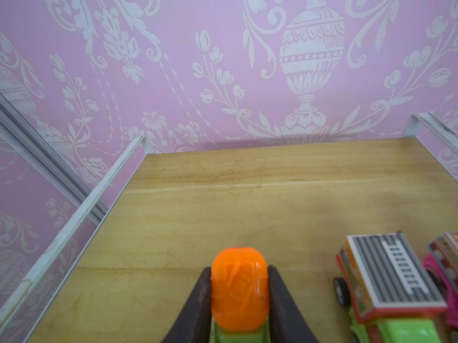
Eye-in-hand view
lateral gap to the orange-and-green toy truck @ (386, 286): 6.0cm to the right
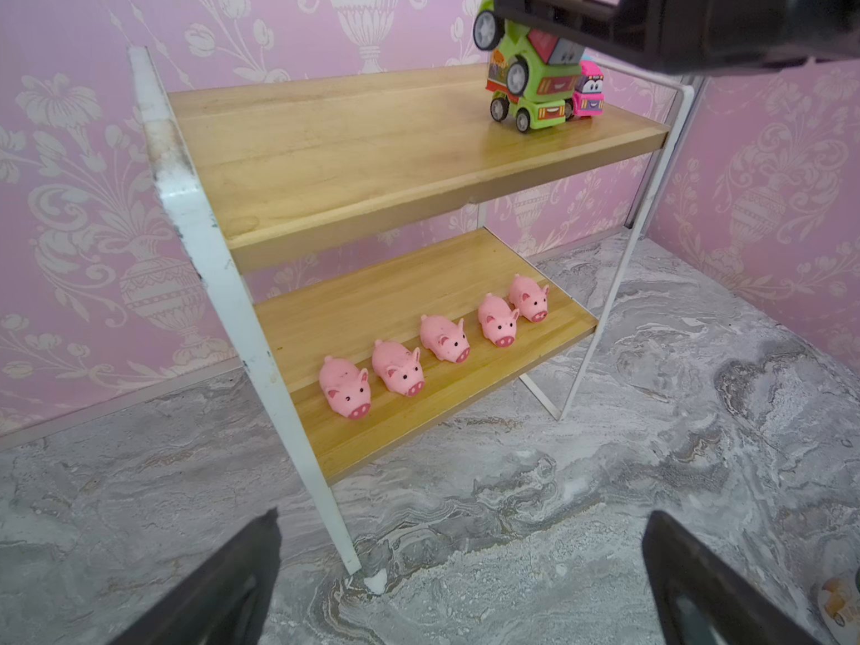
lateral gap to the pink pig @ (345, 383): 8.5cm to the left
